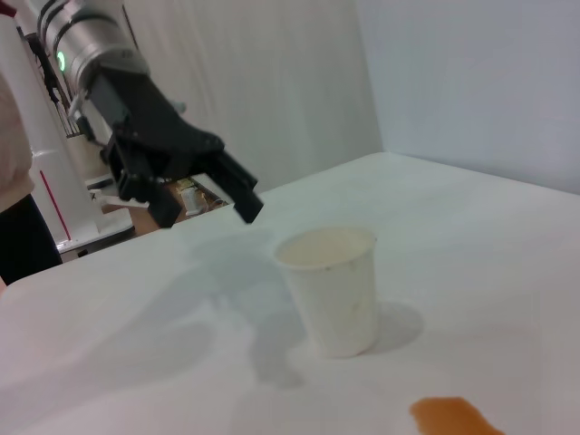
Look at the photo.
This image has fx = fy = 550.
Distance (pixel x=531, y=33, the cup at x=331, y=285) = 374 mm
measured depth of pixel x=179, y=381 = 433 mm
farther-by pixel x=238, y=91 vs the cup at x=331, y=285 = 1746 mm
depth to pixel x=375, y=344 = 419 mm
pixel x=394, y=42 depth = 780 mm
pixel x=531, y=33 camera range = 567 mm
